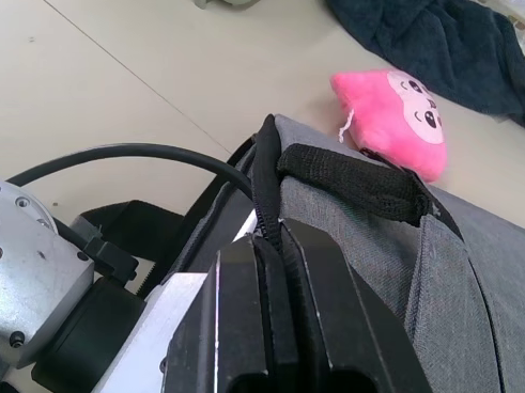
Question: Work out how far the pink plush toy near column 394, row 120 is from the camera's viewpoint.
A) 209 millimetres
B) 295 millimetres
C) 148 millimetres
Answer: B

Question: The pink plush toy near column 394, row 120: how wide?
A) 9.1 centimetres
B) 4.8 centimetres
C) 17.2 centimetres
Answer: A

